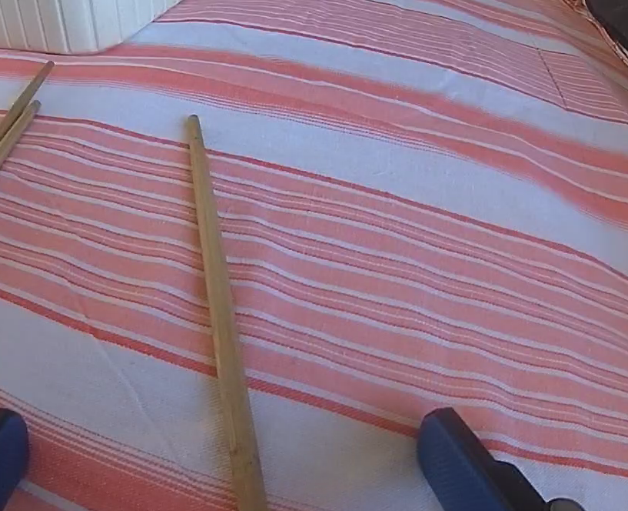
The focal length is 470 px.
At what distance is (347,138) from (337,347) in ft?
0.297

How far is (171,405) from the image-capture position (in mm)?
108

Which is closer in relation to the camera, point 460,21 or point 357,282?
point 357,282

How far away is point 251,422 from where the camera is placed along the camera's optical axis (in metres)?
0.109

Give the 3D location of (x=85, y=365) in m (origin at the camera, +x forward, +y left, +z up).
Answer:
(0.110, 0.058, -0.029)

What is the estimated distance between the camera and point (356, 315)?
133 mm

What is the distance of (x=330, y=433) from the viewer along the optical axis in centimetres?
11.0

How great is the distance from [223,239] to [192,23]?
15.8cm

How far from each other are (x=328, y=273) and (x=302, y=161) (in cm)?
4.9

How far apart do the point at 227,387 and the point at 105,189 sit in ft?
0.269

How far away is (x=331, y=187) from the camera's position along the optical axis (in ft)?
0.537

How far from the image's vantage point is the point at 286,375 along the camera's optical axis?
118 mm

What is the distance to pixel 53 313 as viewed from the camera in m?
0.117

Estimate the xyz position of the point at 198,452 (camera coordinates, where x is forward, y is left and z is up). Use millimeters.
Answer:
(102, 26, -47)

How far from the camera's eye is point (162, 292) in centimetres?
12.7

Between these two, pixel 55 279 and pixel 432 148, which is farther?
pixel 432 148

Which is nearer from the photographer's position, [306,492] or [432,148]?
[306,492]
